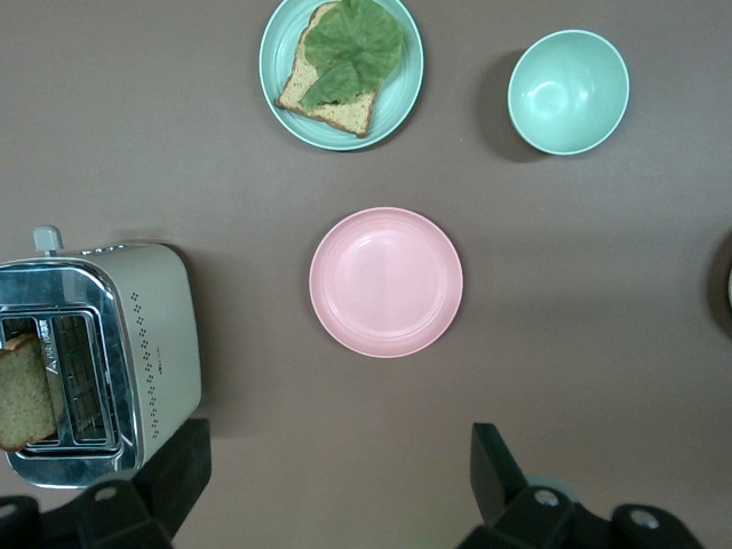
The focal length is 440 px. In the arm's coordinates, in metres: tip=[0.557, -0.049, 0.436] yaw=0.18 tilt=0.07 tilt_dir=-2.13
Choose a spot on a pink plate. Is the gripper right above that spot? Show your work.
Pink plate: at (386, 283)
Where the gripper would land: (376, 281)
Error right in the picture ≈ 0.013 m
Error up in the picture ≈ -0.002 m
Picture right, in the arm's axes = (cos(yaw), sin(yaw)) = (cos(0.18), sin(0.18)) = (0.984, 0.179)
Picture up, in the arm's axes = (-sin(yaw), cos(yaw)) = (-0.179, 0.984)
Move = error right × picture right + error up × picture up = 0.013 × (0.984, 0.179) + (-0.002) × (-0.179, 0.984) = (0.013, 0.000) m
New position = tip + move = (0.557, -0.049) + (0.013, 0.000) = (0.570, -0.049) m
Length of the move = √(0.013² + 0.000²) = 0.013 m
Lined up (within 0.02 m)? 0.013 < 0.02, so yes
